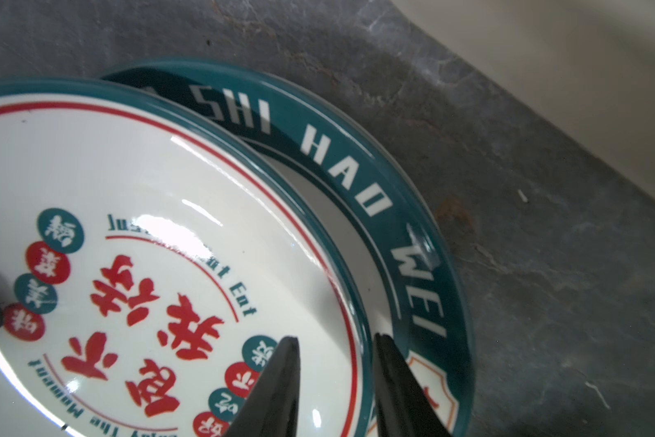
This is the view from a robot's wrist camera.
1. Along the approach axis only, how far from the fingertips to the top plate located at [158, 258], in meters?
approx. 0.027 meters
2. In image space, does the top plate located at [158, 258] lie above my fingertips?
yes
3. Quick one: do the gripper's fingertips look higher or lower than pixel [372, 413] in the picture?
higher
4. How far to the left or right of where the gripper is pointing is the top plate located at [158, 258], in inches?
2.8 inches left
